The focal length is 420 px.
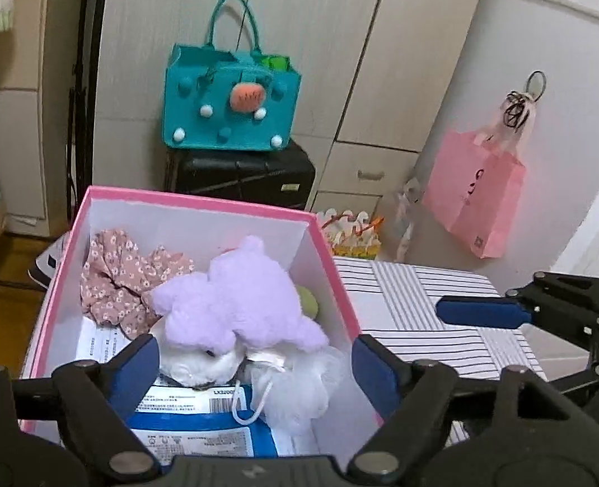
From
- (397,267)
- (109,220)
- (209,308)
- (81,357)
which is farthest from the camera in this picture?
(397,267)

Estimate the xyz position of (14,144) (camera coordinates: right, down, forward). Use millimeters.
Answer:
(-827, -298, 993)

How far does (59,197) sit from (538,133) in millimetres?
1446

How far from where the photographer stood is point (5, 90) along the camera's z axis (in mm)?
888

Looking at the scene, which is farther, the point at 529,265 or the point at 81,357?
the point at 529,265

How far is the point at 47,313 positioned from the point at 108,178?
0.963m

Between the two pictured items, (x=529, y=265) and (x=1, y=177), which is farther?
(x=1, y=177)

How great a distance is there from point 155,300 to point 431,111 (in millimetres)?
1242

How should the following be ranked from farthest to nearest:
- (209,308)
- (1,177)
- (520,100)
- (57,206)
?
1. (57,206)
2. (1,177)
3. (520,100)
4. (209,308)

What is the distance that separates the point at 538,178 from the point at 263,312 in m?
0.920

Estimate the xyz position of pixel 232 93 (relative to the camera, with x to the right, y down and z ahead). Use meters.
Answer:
(-0.133, -0.308, 0.813)

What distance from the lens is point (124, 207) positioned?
33.0 cm

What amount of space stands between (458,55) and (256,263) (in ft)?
3.901

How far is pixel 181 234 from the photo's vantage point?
361 mm

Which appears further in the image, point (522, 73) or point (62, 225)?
point (62, 225)

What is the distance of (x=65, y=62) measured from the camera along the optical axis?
100.9 centimetres

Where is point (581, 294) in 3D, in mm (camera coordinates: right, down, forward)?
(158, 28, 192)

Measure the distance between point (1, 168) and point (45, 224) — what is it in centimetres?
24.5

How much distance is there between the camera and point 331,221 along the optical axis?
4.649ft

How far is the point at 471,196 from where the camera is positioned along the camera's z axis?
1.057 meters

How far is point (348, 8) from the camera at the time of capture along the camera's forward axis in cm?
97.4

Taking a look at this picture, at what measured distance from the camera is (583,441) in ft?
0.191

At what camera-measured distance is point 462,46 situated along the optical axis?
3.749ft
